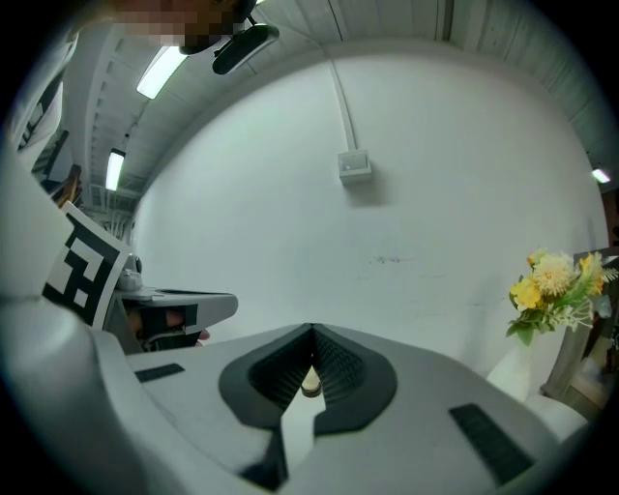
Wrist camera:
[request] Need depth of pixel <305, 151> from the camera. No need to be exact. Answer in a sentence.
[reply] From the viewpoint of this photo, pixel <305, 151> is 0.44 m away.
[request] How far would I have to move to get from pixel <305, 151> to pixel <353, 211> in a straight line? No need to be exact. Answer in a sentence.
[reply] Between pixel <305, 151> and pixel <353, 211>, the distance is 0.28 m.
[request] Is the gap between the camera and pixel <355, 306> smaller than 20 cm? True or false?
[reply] False
